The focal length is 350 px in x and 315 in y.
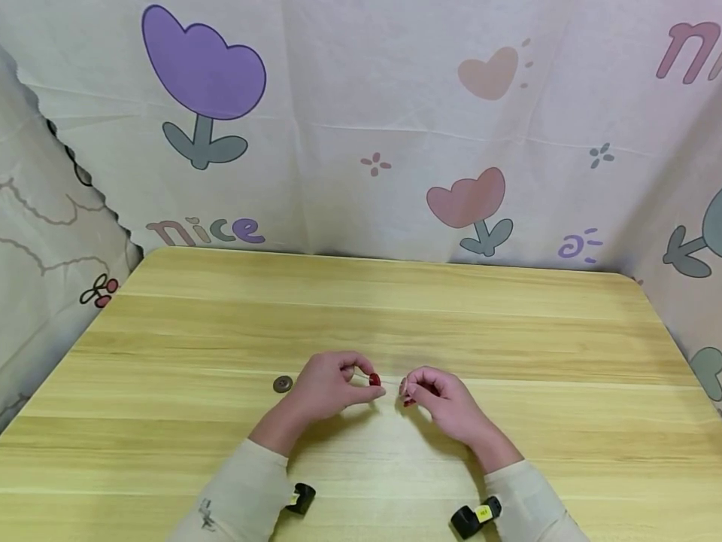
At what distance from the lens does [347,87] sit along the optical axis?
1.572 feet

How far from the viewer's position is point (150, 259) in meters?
0.727

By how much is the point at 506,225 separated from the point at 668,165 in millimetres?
291

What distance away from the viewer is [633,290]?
64.6 centimetres

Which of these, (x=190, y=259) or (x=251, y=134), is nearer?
(x=251, y=134)

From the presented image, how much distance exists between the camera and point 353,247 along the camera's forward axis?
71.3 centimetres

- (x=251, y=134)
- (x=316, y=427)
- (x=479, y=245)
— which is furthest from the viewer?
(x=479, y=245)

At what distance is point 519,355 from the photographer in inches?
21.85

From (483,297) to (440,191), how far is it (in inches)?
9.24

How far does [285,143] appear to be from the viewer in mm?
555

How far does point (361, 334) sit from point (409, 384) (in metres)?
0.150

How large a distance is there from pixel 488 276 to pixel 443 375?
0.997ft

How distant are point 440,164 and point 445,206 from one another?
8.8 centimetres

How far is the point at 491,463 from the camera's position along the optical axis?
15.65 inches

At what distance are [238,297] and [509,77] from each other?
1.891 feet

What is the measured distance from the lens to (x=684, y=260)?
545mm

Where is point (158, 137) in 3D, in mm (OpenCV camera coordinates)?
(-298, -221, 570)

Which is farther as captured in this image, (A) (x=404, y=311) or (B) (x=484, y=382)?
(A) (x=404, y=311)

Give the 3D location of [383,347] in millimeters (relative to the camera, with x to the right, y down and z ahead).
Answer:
(38, 141, 578)

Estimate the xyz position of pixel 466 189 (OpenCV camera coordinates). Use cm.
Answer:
(18.5, -15.9, 59.1)

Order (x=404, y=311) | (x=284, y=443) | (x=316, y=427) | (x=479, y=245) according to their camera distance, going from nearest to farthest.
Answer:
(x=284, y=443)
(x=316, y=427)
(x=404, y=311)
(x=479, y=245)

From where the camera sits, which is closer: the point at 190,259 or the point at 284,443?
the point at 284,443

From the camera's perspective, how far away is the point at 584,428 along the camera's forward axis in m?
0.467
